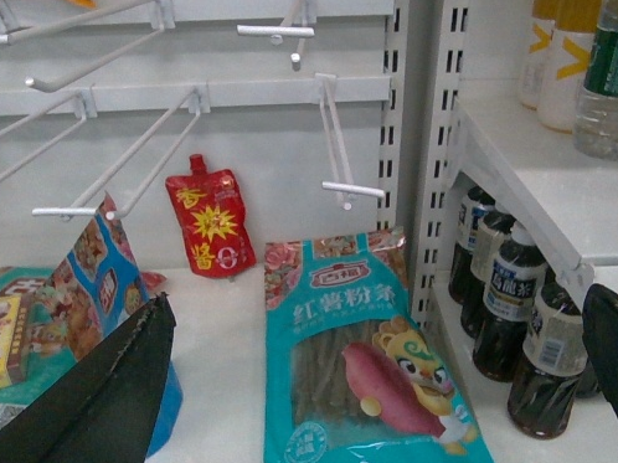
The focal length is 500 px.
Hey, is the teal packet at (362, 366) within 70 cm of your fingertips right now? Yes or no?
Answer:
yes
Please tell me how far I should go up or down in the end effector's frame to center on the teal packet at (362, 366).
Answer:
32.4 cm down
